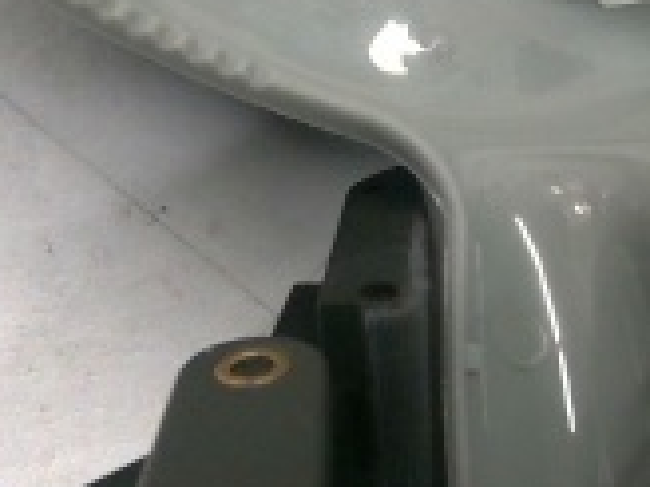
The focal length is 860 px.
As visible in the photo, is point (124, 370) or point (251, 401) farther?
point (124, 370)

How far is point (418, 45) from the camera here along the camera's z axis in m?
0.13

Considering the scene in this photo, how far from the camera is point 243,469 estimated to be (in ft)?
0.21

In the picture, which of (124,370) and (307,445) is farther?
(124,370)

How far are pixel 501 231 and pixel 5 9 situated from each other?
7.4cm

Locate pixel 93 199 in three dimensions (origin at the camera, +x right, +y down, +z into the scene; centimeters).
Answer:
(-2.9, -0.5, 12.1)

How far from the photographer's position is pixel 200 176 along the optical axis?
0.411ft

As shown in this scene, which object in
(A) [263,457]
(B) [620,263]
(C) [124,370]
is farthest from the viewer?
(C) [124,370]

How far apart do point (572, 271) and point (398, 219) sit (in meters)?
0.02

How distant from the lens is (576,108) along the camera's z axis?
124 mm

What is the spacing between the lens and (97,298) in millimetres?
117

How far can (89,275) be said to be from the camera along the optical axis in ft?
0.39

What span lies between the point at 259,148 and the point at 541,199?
1.78 inches

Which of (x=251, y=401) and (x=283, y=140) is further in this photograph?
(x=283, y=140)

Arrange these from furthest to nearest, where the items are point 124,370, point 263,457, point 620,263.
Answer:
point 124,370
point 620,263
point 263,457

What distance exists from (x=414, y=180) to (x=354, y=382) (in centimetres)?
3.3

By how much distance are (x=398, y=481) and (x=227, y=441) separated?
0.78 inches

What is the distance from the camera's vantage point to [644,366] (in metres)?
0.09

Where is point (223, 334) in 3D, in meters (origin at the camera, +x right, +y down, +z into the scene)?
(-0.013, 0.012, 0.118)

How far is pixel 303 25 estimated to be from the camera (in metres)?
0.12

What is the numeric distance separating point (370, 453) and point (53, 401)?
4.8cm

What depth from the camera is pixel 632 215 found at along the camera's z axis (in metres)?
0.10

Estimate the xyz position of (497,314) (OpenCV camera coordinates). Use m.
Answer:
(0.019, 0.008, 0.091)
